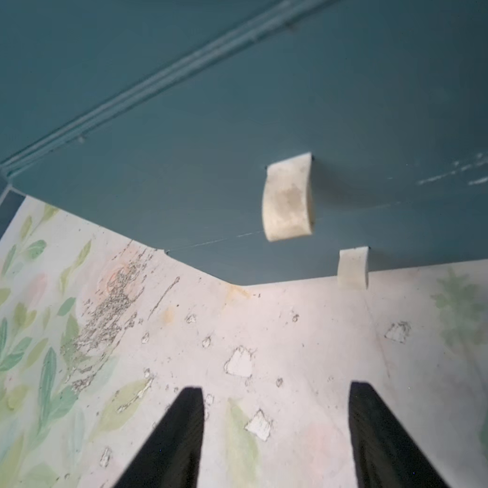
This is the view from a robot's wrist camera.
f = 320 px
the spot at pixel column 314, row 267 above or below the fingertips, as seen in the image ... Above.
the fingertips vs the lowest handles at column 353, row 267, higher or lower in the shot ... Lower.
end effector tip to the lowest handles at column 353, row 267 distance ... 68 mm.
